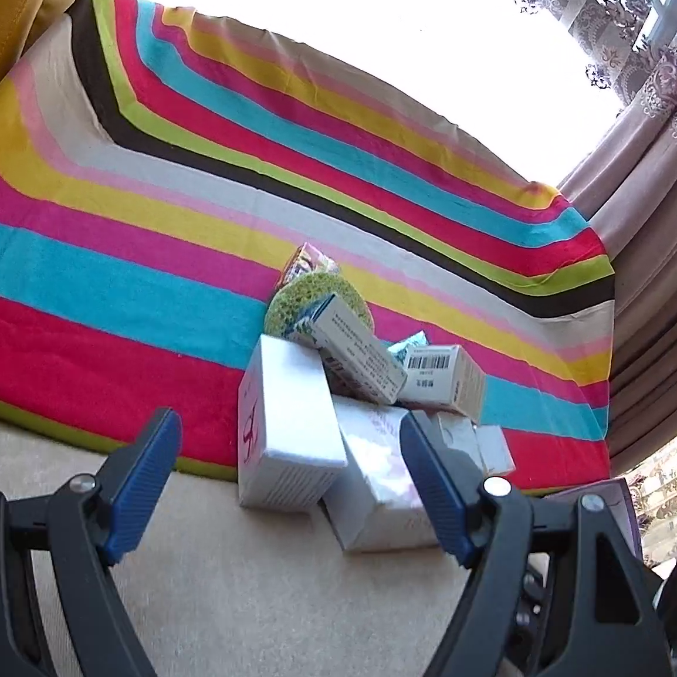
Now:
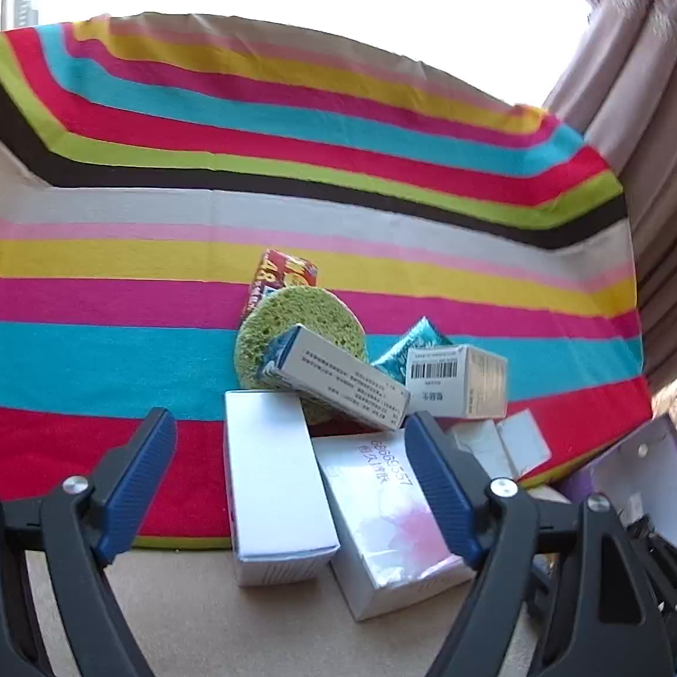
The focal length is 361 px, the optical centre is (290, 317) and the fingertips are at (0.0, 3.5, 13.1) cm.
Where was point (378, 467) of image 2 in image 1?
[376, 423]
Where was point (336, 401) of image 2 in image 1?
[351, 362]
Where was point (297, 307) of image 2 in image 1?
[326, 288]
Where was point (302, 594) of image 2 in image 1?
[296, 520]
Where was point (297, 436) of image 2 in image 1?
[317, 379]
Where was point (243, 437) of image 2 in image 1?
[274, 367]
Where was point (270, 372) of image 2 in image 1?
[302, 326]
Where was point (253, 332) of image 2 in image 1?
[288, 297]
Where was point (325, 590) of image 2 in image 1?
[317, 522]
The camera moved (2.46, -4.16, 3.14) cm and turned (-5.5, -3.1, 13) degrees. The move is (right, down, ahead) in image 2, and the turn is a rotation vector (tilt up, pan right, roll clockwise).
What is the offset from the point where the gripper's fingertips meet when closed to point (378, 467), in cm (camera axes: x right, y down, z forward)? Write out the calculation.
In image 1: (376, 423)
Lens distortion: too large to triangulate
Estimated depth: about 14.8 cm
Right of the camera: about 3.9 cm
Down from the camera: about 6.7 cm
Offset = (right, down, depth) - fingertips = (3.9, 6.7, 14.8) - (0.0, 3.5, 13.1) = (3.9, 3.2, 1.7) cm
Would closing now pinch that exact spot? no
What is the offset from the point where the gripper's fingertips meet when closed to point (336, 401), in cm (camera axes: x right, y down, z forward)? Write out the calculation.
In image 1: (351, 362)
Lens distortion: small
With the camera's turn undone = (351, 362) rotated by (5.5, 3.1, -13) degrees = (375, 311)
Parallax in y = 311 - 401 = -90 px
Pixels from centre = 311 - 317 = -6 px
Depth = (focal length * move down - pixels from centre * move ahead) / parallax = (361 * (-4.16) - (-6) * 3.14) / (-90) = (-1501.76 - (-18.84)) / (-90) = -1482.92 / (-90) = 16.5 cm
Right of the camera = (x - centre x) * depth / focal length = (336 - 290) * 16.5 / 361 = 2.1 cm
Down from the camera = (y - centre y) * depth / focal length = (401 - 317) * 16.5 / 361 = 3.8 cm
Offset = (right, down, depth) - fingertips = (2.1, 3.8, 16.5) - (0.0, 3.5, 13.1) = (2.1, 0.3, 3.4) cm
Would closing now pinch that exact spot? no
